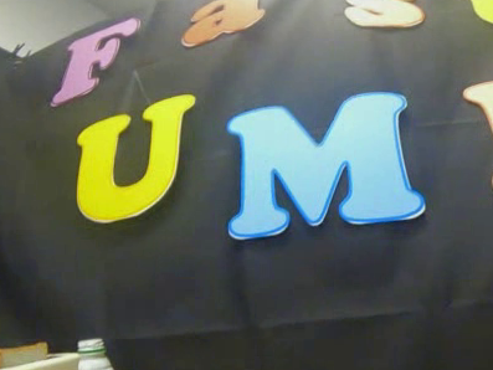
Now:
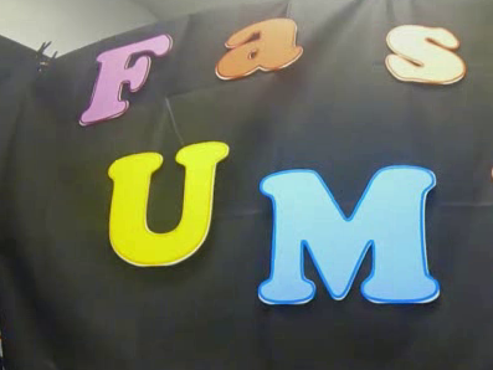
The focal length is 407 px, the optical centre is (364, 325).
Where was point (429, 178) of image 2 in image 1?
[399, 101]
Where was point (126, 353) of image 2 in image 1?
[93, 315]
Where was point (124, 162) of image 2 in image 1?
[93, 128]
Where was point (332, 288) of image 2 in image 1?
[307, 214]
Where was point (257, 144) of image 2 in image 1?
[224, 93]
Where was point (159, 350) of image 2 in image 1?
[126, 307]
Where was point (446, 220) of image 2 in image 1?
[422, 140]
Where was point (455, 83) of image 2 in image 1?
[415, 26]
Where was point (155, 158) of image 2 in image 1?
[123, 119]
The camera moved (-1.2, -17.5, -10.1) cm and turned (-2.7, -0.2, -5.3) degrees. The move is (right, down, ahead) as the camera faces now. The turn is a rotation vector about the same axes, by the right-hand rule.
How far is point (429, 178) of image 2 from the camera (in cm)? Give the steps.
Same point in image 1: (399, 101)
Lens distortion: too large to triangulate
Depth by eye ≈ 73.1 cm
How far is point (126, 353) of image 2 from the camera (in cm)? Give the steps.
Same point in image 1: (93, 315)
Lens distortion: too large to triangulate
Depth by eye ≈ 78.8 cm
